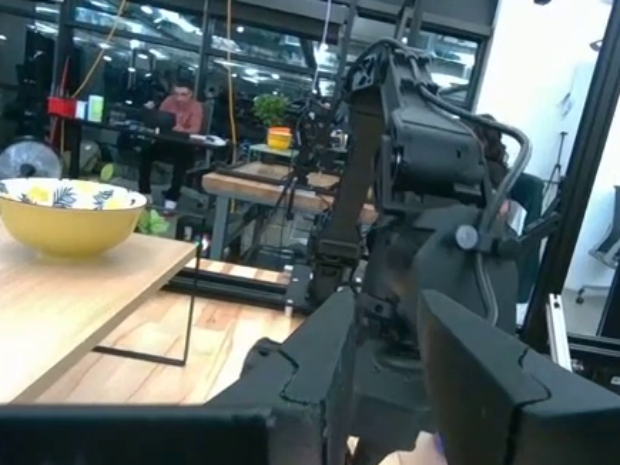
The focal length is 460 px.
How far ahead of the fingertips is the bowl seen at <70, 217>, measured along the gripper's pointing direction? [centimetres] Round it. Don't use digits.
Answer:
Twenty-four centimetres
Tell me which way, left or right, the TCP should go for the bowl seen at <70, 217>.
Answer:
Left
